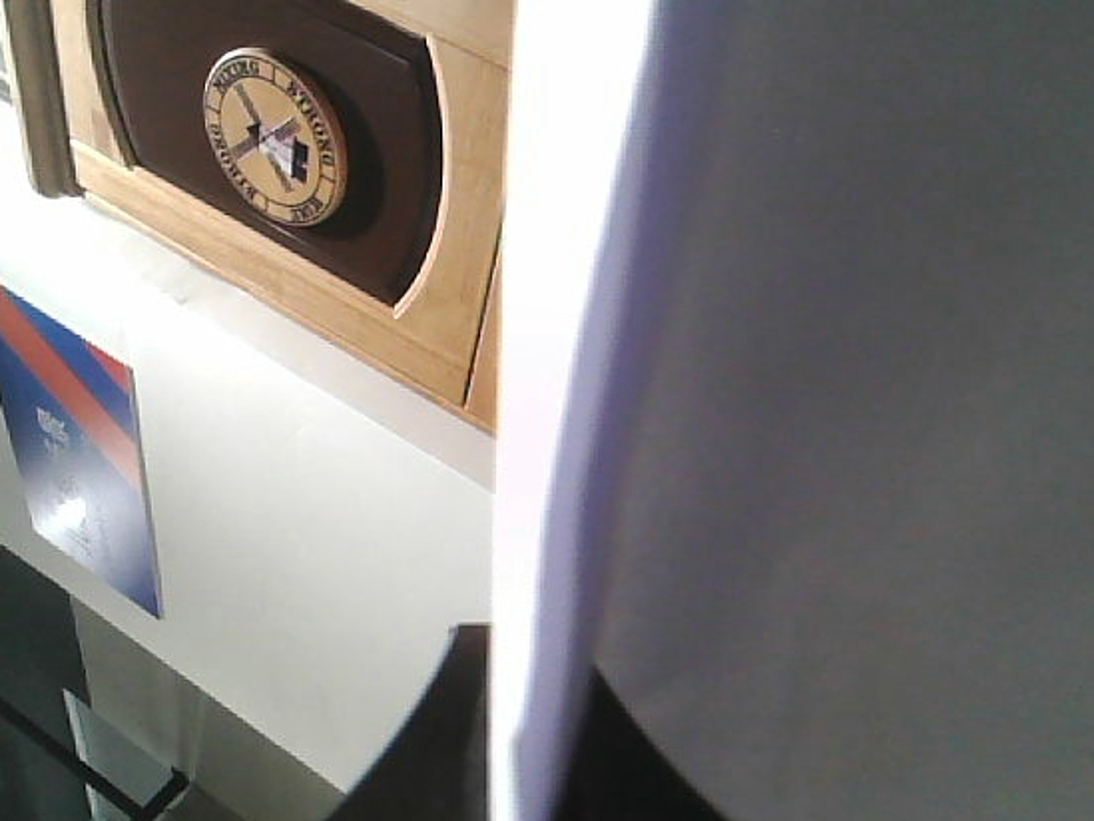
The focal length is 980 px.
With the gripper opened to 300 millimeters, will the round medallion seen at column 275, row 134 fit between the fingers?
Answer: Yes.
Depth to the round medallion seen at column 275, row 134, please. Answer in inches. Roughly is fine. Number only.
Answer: 34
